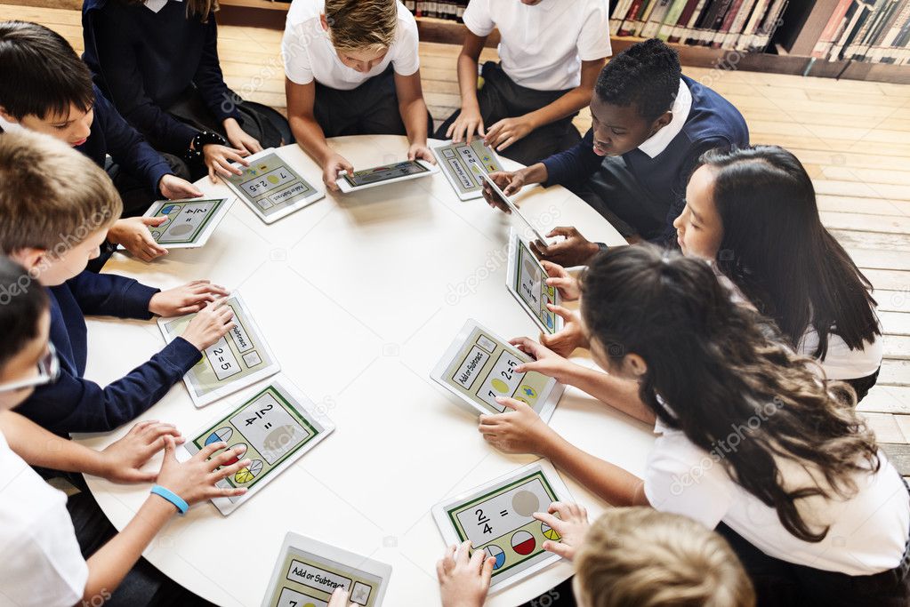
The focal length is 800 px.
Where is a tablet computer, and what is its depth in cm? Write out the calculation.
Location: (262, 437)
Opposite edges: (213, 499), (311, 403)
Apparent size = sqrt((311 - 213)^2 + (499 - 403)^2) = 137 px
Physical size ≈ 21.6 cm
Distance from the camera = focal length * physical size / apparent size = 800 * 21.6 / 137 = 126.1 cm
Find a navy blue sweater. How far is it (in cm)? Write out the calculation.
Location: (667, 163)
Opposite edges: (545, 184), (745, 123)
Apparent size = sqrt((745 - 545)^2 + (184 - 123)^2) = 209 px
Physical size ≈ 44.4 cm
Distance from the camera = focal length * physical size / apparent size = 800 * 44.4 / 209 = 170.0 cm
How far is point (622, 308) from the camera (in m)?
1.150
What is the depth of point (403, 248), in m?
1.521
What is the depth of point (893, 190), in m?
2.493
